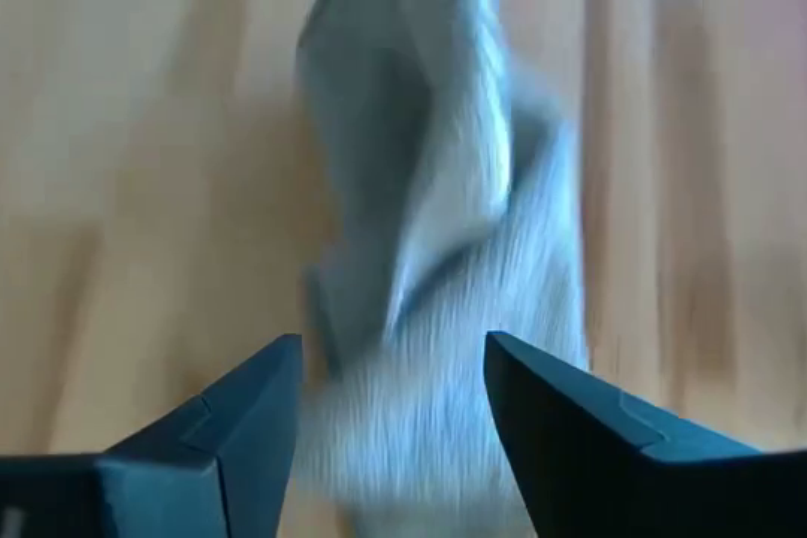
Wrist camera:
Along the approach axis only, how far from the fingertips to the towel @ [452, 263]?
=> 6.9 centimeters
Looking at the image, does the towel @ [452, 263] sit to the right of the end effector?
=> Yes
